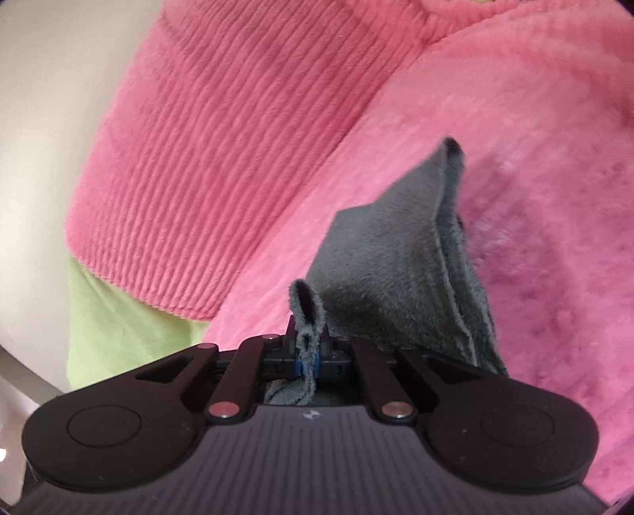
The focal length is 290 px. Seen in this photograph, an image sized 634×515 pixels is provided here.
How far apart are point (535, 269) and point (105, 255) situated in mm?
681

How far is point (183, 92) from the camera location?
379mm

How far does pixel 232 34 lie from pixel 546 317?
48.3cm

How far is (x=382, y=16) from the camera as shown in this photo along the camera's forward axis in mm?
326

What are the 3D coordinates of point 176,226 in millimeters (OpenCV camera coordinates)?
(-232, -49, 484)

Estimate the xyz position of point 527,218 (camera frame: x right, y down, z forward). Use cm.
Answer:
(10.9, -1.8, 11.8)

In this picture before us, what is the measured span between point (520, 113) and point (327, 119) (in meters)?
0.312

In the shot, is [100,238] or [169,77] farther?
[100,238]

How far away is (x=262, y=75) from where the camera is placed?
37.6 cm

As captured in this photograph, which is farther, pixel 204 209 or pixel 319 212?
pixel 204 209

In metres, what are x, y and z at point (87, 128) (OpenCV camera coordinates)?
(-0.659, -0.374, 0.639)

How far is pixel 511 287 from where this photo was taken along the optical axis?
4.46 inches

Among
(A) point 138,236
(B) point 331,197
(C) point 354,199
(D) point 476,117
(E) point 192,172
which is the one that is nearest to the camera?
(D) point 476,117

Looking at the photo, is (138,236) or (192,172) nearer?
(192,172)

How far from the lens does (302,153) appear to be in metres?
0.438

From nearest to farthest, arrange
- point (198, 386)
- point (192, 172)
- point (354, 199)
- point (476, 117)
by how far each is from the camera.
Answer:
point (198, 386) < point (476, 117) < point (354, 199) < point (192, 172)

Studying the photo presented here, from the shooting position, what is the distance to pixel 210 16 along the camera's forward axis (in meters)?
0.327

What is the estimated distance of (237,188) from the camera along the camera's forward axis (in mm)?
455

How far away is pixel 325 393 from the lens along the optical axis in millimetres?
91

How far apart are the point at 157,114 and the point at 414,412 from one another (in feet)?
1.664

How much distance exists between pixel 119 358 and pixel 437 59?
103.6 centimetres

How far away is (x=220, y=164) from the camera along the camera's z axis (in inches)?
17.10

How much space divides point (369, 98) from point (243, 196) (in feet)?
0.833
